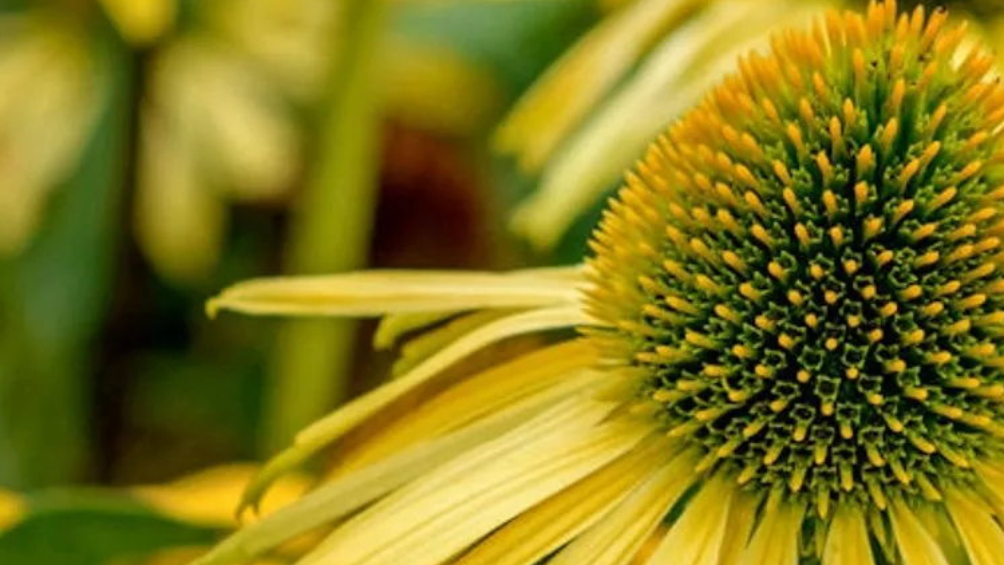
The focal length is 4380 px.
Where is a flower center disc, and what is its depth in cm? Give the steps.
Location: (844, 268)
Edges: (747, 489), (956, 27)
Apparent span = √((956 - 747)² + (489 - 27)²) = 507 px
Actual span ≈ 3.6 cm
Distance from the camera = focal length · actual span / apparent span = 4380 · 3.6 / 507 = 31.1 cm
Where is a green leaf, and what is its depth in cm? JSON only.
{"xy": [52, 561], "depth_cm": 35.2}
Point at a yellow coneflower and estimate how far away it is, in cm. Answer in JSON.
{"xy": [769, 463], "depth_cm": 30.6}
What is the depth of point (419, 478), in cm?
30.4
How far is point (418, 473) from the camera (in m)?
0.305
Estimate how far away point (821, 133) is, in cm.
30.9
